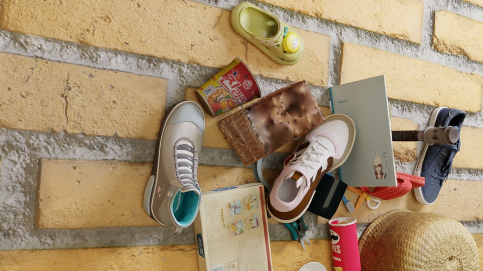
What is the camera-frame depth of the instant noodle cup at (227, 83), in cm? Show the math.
Edge pixels: (201, 104), (251, 74)
Actual span parallel to the image plane ≈ 12.2 cm
Span in pixels = sqrt((251 - 201)^2 + (104 - 74)^2) = 58 px
Focal length ≈ 480 px
Distance from the camera = focal length * actual span / span in pixels = 480 * 12.2 / 58 = 101.0 cm
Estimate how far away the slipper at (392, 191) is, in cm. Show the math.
Edge pixels: (360, 188), (425, 180)
Actual span parallel to the image plane ≈ 17.0 cm
Span in pixels = sqrt((425 - 360)^2 + (188 - 180)^2) = 65 px
Distance from the camera = focal length * actual span / span in pixels = 480 * 17.0 / 65 = 125.5 cm
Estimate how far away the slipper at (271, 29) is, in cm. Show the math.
Edge pixels: (232, 9), (302, 56)
Actual span parallel to the image plane ≈ 18.6 cm
Span in pixels = sqrt((302 - 232)^2 + (56 - 9)^2) = 84 px
Distance from the camera = focal length * actual span / span in pixels = 480 * 18.6 / 84 = 106.3 cm
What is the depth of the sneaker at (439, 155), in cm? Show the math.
Edge pixels: (452, 108), (423, 204)
Actual span parallel to the image plane ≈ 28.2 cm
Span in pixels = sqrt((452 - 423)^2 + (204 - 108)^2) = 100 px
Distance from the camera = focal length * actual span / span in pixels = 480 * 28.2 / 100 = 135.4 cm
